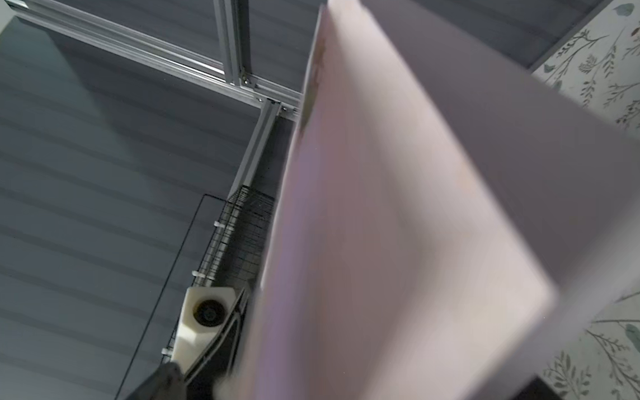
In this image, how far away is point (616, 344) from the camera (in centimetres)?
26.8

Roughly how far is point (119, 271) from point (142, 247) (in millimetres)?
51

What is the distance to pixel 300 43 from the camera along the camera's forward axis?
2.181 feet

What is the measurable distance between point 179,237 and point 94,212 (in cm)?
15.8

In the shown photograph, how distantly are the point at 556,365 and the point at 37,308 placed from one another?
762 mm

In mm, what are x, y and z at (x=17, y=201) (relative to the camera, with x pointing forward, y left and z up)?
(713, 537, 1)

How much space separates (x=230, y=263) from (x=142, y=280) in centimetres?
15.2

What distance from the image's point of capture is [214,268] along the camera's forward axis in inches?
28.04

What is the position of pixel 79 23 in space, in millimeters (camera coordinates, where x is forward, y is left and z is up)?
(790, 497, 347)

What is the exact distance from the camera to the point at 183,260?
0.727 metres

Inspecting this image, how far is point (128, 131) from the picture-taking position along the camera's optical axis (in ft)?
2.534

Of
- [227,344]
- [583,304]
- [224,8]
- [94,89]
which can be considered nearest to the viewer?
[583,304]

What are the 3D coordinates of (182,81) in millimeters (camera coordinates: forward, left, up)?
(814, 293, 242)

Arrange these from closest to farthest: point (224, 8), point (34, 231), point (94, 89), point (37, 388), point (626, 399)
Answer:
point (626, 399)
point (224, 8)
point (37, 388)
point (34, 231)
point (94, 89)

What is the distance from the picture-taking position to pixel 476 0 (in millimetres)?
464

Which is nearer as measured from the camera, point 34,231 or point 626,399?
point 626,399

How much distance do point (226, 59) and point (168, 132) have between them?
19.0 cm

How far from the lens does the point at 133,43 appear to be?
79.7cm

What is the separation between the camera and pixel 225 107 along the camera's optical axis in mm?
815

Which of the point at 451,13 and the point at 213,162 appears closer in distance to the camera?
the point at 451,13

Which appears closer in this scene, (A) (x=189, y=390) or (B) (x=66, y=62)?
(A) (x=189, y=390)

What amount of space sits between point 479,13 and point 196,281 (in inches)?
24.23

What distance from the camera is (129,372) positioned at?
0.673 meters
